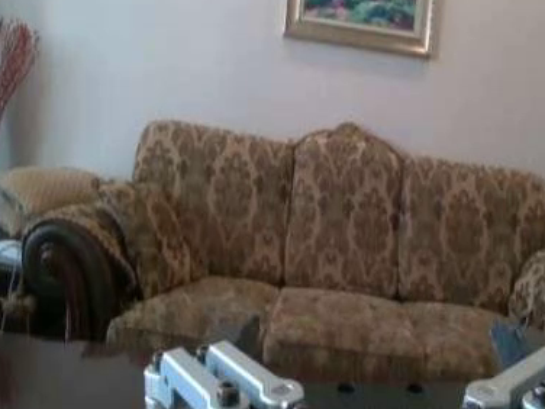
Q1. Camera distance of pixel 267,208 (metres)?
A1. 2.35 m

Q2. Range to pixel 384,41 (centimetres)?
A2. 256 cm

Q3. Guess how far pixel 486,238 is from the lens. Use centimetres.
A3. 221 cm

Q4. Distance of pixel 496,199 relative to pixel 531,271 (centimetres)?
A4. 31 cm

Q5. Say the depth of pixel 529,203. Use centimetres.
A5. 221 cm

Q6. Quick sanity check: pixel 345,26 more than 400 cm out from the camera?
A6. nope

